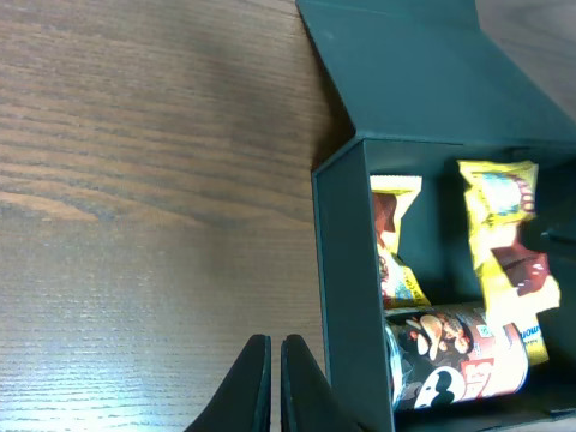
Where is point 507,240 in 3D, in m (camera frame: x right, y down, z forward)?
(0.141, 0.016, 0.254)

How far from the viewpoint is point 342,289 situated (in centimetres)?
26.9

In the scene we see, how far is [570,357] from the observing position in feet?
1.02

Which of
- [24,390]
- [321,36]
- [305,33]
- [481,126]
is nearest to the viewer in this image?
[24,390]

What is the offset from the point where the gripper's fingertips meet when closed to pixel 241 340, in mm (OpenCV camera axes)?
(-29, 55, 181)

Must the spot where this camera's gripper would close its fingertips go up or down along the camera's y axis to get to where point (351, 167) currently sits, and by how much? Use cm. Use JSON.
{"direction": "up", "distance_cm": 6.6}

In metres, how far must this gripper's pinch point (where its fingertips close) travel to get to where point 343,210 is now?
0.18

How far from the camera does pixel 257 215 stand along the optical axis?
298mm

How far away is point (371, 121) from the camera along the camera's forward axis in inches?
9.83

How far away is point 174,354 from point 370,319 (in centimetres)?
13.3

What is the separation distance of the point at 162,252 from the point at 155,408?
10.3 centimetres

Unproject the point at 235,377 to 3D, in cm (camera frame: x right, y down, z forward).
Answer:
(-0.9, 2.9, 7.0)

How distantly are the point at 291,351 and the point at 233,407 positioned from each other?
2.4 cm

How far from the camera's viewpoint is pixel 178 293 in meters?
0.27

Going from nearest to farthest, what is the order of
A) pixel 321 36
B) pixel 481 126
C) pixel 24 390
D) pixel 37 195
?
pixel 24 390
pixel 37 195
pixel 481 126
pixel 321 36

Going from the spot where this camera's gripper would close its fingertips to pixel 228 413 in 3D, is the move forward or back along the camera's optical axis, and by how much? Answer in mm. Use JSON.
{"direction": "back", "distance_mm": 37}

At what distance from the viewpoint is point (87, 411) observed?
239mm

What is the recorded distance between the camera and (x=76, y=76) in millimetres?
276

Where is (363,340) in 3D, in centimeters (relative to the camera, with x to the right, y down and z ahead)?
(4.6, 7.7, 24.2)

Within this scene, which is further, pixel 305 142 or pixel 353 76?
pixel 305 142

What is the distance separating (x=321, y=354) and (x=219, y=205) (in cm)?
13.5

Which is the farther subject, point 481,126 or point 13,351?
point 481,126

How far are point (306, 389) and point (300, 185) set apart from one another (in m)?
0.25

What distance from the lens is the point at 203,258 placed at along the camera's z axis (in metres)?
0.28

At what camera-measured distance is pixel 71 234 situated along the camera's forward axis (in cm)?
25.5

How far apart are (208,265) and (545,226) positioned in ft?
0.71

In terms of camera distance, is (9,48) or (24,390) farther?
(9,48)
